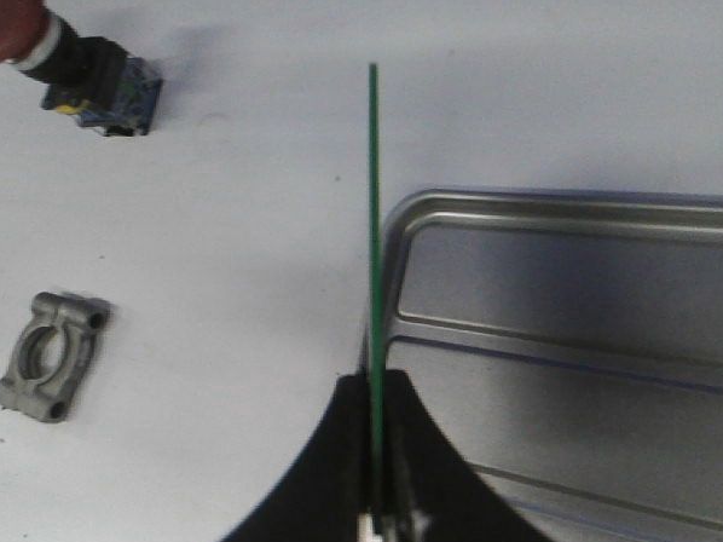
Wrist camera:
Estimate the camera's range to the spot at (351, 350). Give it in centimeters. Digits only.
22.8
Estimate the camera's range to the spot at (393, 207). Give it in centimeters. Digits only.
23.8
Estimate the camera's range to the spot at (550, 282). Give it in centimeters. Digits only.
20.3
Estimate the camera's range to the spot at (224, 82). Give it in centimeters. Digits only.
29.3
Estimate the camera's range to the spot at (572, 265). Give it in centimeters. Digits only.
20.2
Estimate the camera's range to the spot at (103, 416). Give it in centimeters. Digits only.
26.3
